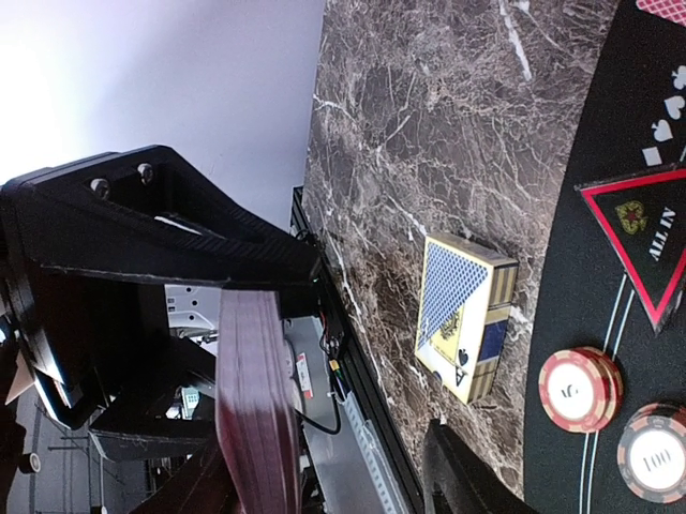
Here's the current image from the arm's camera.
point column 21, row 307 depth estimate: 8.4 cm
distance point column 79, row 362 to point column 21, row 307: 2.8 cm
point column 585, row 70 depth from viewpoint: 11.9 cm
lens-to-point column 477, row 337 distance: 18.8 cm
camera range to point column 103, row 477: 370.1 cm
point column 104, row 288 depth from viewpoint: 11.3 cm
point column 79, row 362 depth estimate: 10.2 cm
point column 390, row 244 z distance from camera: 32.1 cm
